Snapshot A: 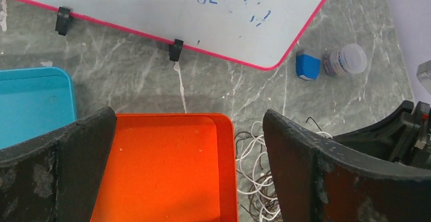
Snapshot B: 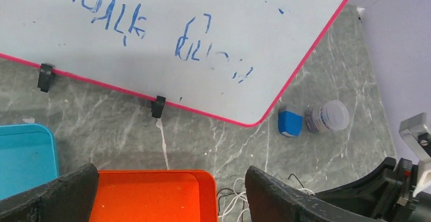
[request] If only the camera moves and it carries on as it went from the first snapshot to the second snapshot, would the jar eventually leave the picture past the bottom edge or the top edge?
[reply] the bottom edge
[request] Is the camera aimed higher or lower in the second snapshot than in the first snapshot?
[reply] higher
